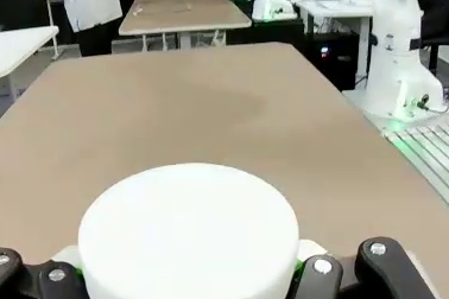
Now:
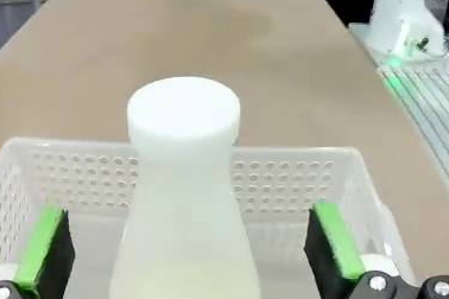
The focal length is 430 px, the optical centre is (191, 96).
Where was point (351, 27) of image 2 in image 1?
[345, 95]
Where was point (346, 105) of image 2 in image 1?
[365, 181]
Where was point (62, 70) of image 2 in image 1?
[41, 169]
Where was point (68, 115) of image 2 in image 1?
[50, 223]
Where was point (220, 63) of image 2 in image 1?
[217, 150]
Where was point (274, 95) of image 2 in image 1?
[284, 180]
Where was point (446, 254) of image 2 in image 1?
out of view
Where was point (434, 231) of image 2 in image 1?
out of view
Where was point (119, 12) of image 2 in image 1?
[100, 100]
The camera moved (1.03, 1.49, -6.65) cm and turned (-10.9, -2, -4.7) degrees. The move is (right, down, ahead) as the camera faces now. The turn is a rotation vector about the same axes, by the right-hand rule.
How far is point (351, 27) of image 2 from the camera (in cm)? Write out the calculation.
Match in image 1: (345, 95)
Lens distortion: too large to triangulate
Depth ~ 104.2 cm
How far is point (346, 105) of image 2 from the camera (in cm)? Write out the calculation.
Match in image 1: (365, 181)
Lens distortion: too large to triangulate
Depth ~ 52.1 cm
